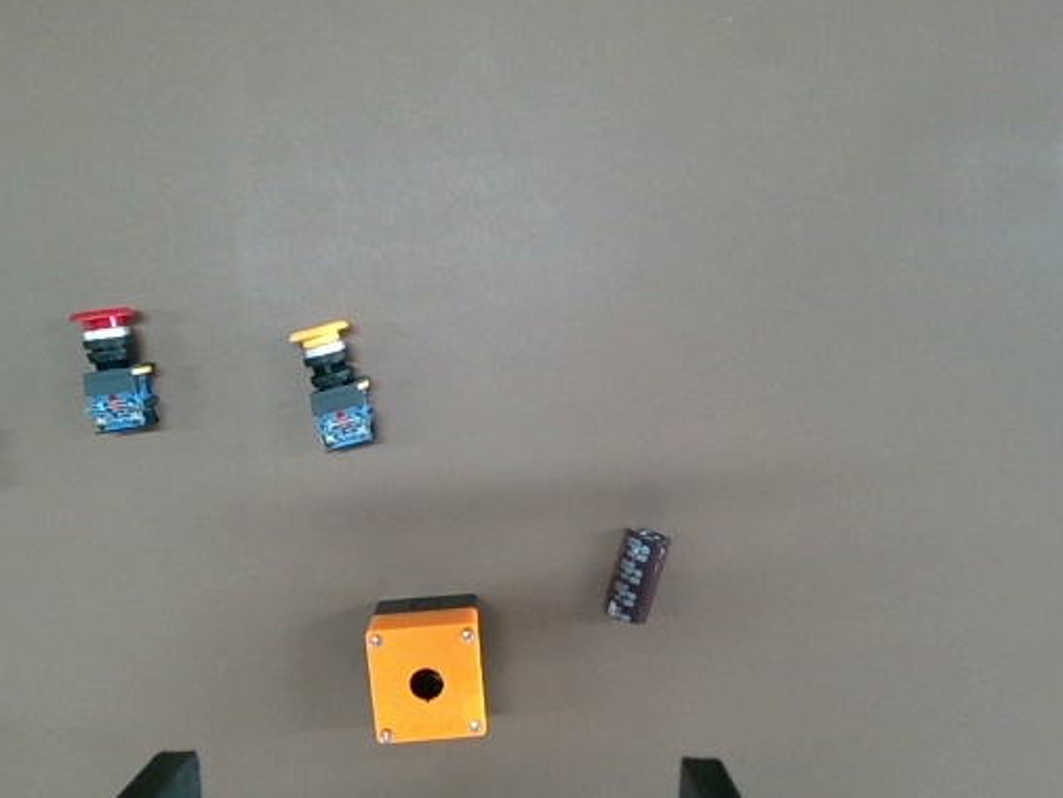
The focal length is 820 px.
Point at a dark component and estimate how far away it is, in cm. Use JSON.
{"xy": [638, 575], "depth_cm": 55.1}
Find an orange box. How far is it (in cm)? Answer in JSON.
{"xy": [428, 670], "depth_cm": 53.5}
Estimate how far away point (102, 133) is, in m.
0.516
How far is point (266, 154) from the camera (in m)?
0.521
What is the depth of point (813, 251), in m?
0.541
